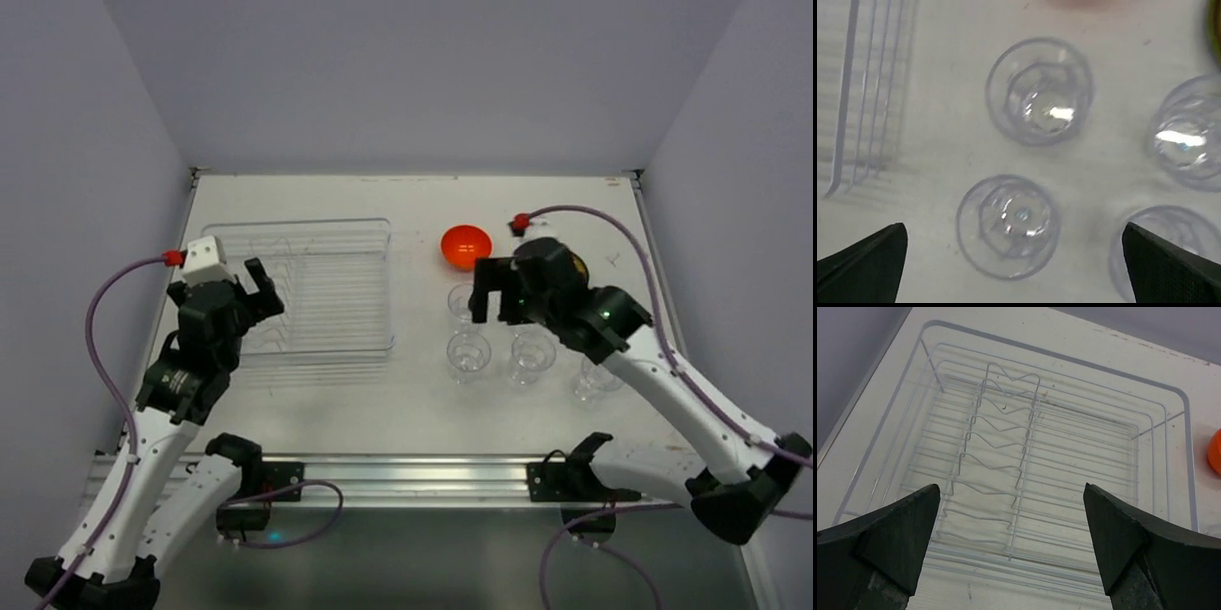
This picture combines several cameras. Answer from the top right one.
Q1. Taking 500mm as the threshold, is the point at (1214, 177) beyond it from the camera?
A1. No.

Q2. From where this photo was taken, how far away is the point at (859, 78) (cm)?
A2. 41.4

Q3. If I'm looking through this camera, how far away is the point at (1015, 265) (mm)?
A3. 371

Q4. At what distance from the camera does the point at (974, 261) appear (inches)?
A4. 14.9

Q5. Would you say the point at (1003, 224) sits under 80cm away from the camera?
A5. Yes.

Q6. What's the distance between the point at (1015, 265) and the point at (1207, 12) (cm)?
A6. 30.6

